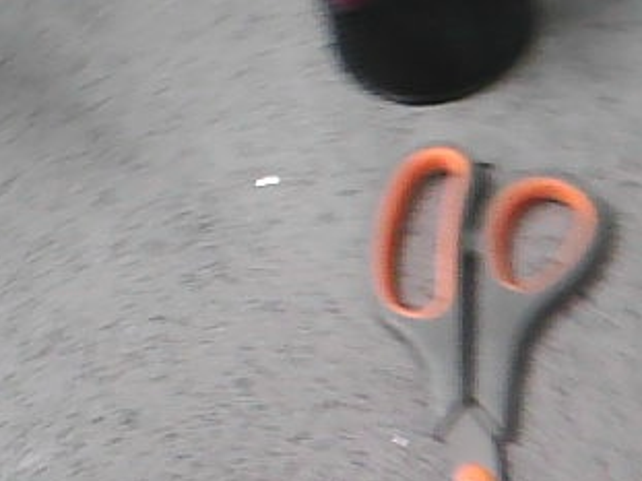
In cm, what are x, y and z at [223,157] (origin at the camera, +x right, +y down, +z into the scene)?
(-3.7, -3.1, 38.9)

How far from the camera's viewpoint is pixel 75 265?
37.7 centimetres

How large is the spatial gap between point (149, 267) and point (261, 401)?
0.236ft

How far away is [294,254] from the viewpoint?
0.358m

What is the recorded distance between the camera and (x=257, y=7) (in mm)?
429

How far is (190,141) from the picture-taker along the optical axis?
1.301 ft

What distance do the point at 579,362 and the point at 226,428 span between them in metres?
0.115

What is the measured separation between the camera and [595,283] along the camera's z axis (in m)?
0.325

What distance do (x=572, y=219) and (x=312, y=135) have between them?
0.345ft

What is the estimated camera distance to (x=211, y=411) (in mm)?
331

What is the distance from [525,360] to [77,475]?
0.489 feet

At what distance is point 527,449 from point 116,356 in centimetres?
14.4

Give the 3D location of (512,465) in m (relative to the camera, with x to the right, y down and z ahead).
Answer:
(0.058, 0.068, 0.298)

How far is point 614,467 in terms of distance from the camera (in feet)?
0.954

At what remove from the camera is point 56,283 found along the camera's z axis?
37.4cm

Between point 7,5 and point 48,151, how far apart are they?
0.296 feet

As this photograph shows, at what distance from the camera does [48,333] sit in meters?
0.363

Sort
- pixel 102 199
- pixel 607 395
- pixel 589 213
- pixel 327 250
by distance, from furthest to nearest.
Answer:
pixel 102 199
pixel 327 250
pixel 589 213
pixel 607 395

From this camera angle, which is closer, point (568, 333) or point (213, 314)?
point (568, 333)

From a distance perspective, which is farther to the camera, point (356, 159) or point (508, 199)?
point (356, 159)

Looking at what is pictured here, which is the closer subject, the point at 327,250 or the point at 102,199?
the point at 327,250

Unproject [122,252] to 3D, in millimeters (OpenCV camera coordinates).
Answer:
(-72, 5, 375)

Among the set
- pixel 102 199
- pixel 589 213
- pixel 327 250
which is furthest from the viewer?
pixel 102 199
